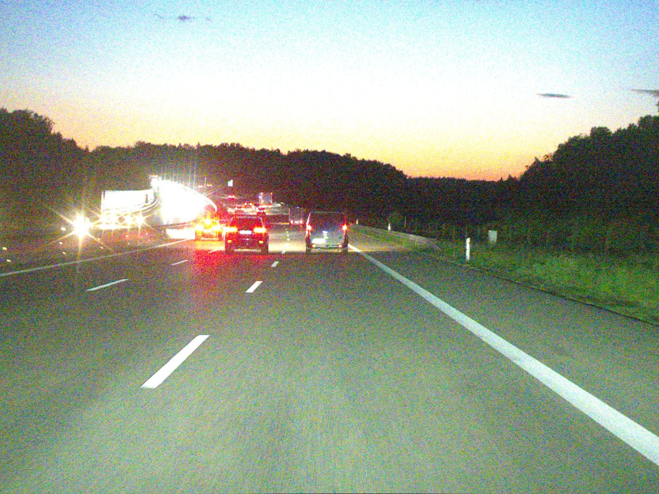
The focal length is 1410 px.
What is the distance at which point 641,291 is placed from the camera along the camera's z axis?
31.1 meters

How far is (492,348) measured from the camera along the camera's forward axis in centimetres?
1794

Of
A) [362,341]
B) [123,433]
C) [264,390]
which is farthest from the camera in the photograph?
[362,341]

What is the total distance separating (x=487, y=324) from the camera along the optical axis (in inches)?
873

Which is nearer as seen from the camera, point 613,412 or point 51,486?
point 51,486

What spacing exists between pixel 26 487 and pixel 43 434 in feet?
6.97

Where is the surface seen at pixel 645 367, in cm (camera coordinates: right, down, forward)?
(356, 135, 1584)

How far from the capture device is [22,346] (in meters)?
17.4

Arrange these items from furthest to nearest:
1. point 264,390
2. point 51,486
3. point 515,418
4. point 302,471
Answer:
1. point 264,390
2. point 515,418
3. point 302,471
4. point 51,486

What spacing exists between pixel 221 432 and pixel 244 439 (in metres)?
0.41

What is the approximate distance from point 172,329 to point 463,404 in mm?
8727

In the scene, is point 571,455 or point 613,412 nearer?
point 571,455

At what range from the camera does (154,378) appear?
46.2 feet

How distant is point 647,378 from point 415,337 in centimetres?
542

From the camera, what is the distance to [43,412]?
37.7ft

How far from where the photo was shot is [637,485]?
28.2 feet

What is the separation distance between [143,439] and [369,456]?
5.72 feet

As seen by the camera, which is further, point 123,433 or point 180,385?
point 180,385

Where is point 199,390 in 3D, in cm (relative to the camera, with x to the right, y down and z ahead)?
(-120, 132, 1306)

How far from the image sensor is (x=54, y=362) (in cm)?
1541

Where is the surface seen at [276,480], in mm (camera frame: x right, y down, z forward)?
(-317, 1398, 8525)

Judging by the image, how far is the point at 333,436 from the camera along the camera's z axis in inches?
405

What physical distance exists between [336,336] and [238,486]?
1125 cm
